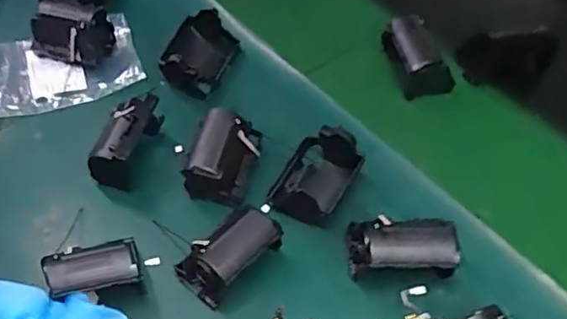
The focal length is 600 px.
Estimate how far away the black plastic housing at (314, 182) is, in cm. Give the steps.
Opposite edges: (346, 131), (290, 218)
Real span ≈ 8.0 cm
Span in pixels = sqrt((346 - 290)^2 + (218 - 131)^2) = 103 px
Distance = focal length * real span / span in pixels = 600 * 8.0 / 103 = 46.6 cm
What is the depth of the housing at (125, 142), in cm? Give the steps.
Opposite edges: (149, 92), (102, 186)
Real span ≈ 8.6 cm
Span in pixels = sqrt((149 - 102)^2 + (186 - 92)^2) = 105 px
Distance = focal length * real span / span in pixels = 600 * 8.6 / 105 = 49.1 cm
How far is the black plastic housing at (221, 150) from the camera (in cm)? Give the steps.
Opposite edges: (229, 109), (193, 199)
Real span ≈ 7.7 cm
Span in pixels = sqrt((229 - 193)^2 + (199 - 109)^2) = 97 px
Distance = focal length * real span / span in pixels = 600 * 7.7 / 97 = 47.6 cm
